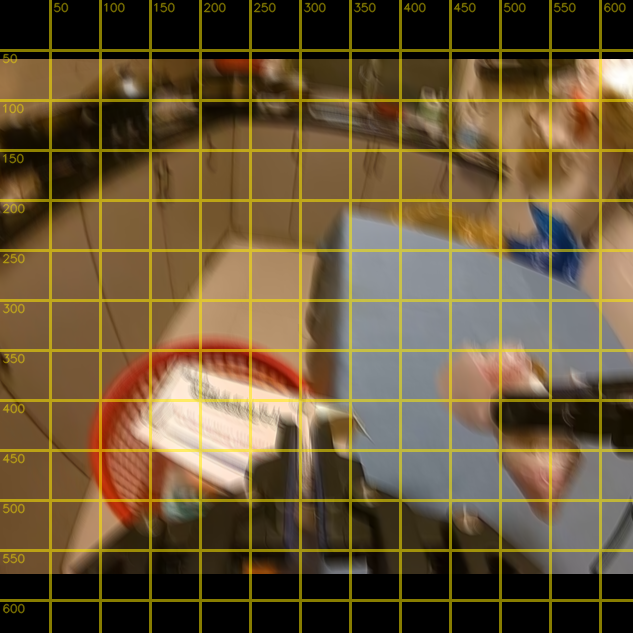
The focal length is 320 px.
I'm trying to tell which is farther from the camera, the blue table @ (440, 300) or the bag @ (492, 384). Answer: blue table
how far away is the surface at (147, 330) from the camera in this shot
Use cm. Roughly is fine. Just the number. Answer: 106
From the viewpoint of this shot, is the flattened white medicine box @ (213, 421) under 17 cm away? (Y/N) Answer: Y
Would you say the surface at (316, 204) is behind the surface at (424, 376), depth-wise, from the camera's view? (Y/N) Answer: Y
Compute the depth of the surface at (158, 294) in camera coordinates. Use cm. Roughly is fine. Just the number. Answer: 110
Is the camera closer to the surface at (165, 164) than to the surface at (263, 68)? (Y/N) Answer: Y
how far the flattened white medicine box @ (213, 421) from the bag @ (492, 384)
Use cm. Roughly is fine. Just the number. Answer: 13
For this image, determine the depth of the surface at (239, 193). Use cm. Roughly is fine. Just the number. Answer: 169
